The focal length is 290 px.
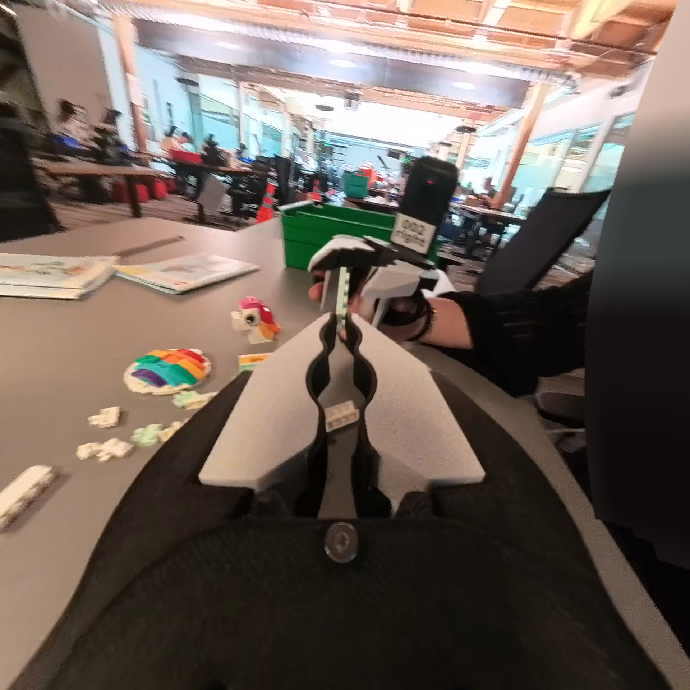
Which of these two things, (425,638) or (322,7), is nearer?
(425,638)

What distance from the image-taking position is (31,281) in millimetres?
344

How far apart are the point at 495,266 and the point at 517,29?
18.955 feet

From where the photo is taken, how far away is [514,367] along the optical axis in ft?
1.10

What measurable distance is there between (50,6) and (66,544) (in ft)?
26.51

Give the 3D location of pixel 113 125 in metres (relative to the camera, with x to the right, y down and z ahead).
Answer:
(-3.348, -3.166, 4.184)

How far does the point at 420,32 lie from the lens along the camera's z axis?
4389mm

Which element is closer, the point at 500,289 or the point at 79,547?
the point at 79,547

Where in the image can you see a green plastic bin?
(328, 231)

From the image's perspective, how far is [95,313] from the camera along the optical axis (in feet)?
1.05

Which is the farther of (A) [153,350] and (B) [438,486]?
(A) [153,350]

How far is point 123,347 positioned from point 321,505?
0.797ft

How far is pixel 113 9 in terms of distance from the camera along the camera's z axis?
451.7cm

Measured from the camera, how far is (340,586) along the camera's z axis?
4.5cm

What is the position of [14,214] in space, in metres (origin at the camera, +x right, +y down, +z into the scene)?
(-1.746, -0.690, 1.530)

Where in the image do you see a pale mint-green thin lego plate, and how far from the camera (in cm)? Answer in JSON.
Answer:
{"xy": [342, 295], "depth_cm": 15.2}

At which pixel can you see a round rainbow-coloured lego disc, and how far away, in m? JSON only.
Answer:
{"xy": [168, 369], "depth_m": 0.242}

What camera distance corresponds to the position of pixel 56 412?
0.20 m

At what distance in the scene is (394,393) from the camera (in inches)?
3.42

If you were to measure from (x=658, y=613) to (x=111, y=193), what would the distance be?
21.027ft
